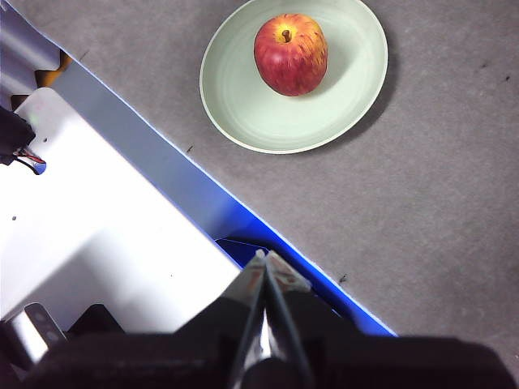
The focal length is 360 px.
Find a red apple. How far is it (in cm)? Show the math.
Position in the image: (290, 48)
Endpoints: (254, 55), (327, 55)
Apparent span = 327 - 254 = 73 px
Actual span ≈ 7.0 cm
Depth = focal length · actual span / apparent span = 360 · 7.0 / 73 = 34.5 cm
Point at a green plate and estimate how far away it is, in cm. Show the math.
Position in the image: (268, 121)
Endpoints: (200, 76), (384, 76)
Apparent span = 384 - 200 = 184 px
Actual span ≈ 20.0 cm
Depth = focal length · actual span / apparent span = 360 · 20.0 / 184 = 39.1 cm
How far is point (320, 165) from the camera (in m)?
0.38
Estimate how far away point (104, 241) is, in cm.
41.0
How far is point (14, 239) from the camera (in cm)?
44.3
